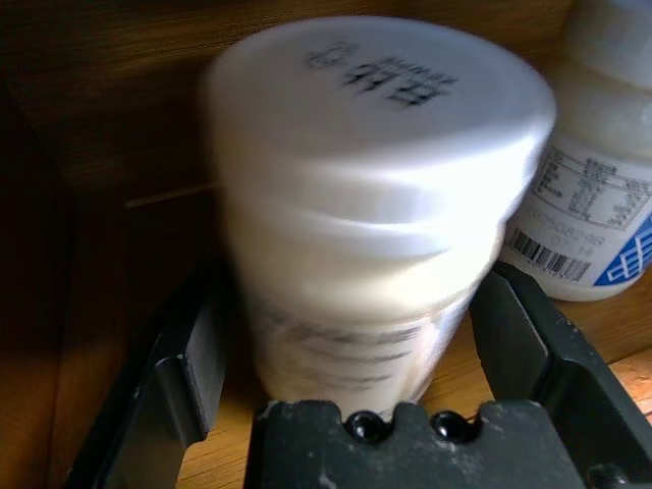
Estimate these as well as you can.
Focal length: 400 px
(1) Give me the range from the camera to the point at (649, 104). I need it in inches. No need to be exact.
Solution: 4
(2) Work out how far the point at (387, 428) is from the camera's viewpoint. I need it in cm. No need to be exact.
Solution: 6
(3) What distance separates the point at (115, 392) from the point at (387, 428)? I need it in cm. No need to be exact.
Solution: 4
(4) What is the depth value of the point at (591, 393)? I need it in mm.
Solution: 65
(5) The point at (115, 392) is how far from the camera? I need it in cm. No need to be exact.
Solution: 6
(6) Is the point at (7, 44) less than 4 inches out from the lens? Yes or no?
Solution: no
